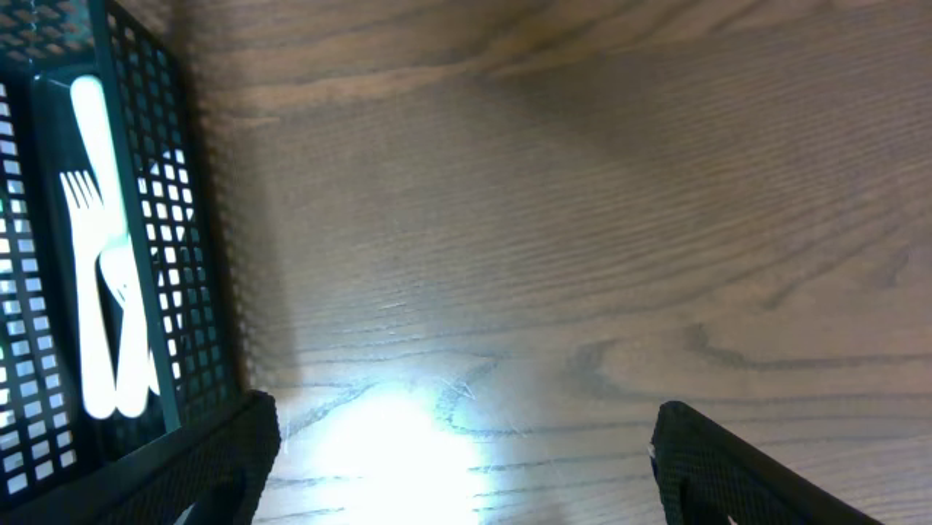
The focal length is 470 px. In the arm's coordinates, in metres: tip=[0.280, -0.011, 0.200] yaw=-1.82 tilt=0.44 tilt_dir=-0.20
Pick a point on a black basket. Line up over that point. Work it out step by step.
Black basket: at (69, 38)
Spot straight below the gripper: (470, 318)
Offset right in the image ≈ -0.249 m
Offset up in the image ≈ 0.170 m
Image right, in the arm's axes = (cos(yaw), sin(yaw)) = (cos(-1.82), sin(-1.82)) = (-0.247, -0.969)
Image up, in the arm's axes = (-sin(yaw), cos(yaw)) = (0.969, -0.247)
Move = offset right * image right + offset up * image up = -0.249 * (-0.247, -0.969) + 0.170 * (0.969, -0.247) = (0.226, 0.199) m
Target = tip + move = (0.280, -0.011) + (0.226, 0.199) = (0.506, 0.188) m
Distance to move = sqrt(0.226^2 + 0.199^2) = 0.301 m
Lined up before moving (within 0.02 m)? 0.301 >= 0.02, so no
